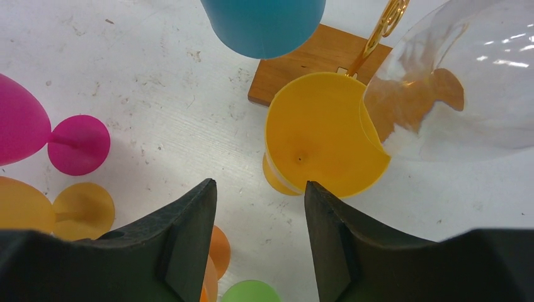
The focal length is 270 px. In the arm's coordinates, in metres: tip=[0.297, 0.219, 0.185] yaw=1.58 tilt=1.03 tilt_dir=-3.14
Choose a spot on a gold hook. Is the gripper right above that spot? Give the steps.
Gold hook: pixel (391, 19)
Where the gripper would land: (259, 189)
Offset right in the picture: about 0.106 m
Offset up in the picture: about 0.134 m
Picture right, in the arm's axes = (cos(yaw), sin(yaw)) = (cos(1.58), sin(1.58)) = (-0.009, 1.000)
Picture up, in the arm's axes = (-sin(yaw), cos(yaw)) = (-1.000, -0.009)
Move = offset right * picture right + offset up * picture up = 0.106 * (-0.009, 1.000) + 0.134 * (-1.000, -0.009) = (-0.135, 0.105) m
New position = tip + move = (0.297, 0.219) + (-0.135, 0.105) = (0.162, 0.324) m
Length of the move = sqrt((-0.135)^2 + 0.105^2) = 0.171 m
Lined up (within 0.02 m)? 0.171 >= 0.02, so no
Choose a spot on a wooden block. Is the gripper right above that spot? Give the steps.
Wooden block: pixel (329, 51)
Where the gripper would land: (259, 189)
Offset right in the picture: about 0.086 m
Offset up in the picture: about 0.169 m
Picture right, in the arm's axes = (cos(yaw), sin(yaw)) = (cos(1.58), sin(1.58)) = (-0.009, 1.000)
Picture up, in the arm's axes = (-sin(yaw), cos(yaw)) = (-1.000, -0.009)
Move = offset right * picture right + offset up * picture up = 0.086 * (-0.009, 1.000) + 0.169 * (-1.000, -0.009) = (-0.170, 0.084) m
New position = tip + move = (0.297, 0.219) + (-0.170, 0.084) = (0.127, 0.303) m
Length of the move = sqrt((-0.170)^2 + 0.084^2) = 0.190 m
Lined up (within 0.02 m)? 0.190 >= 0.02, so no
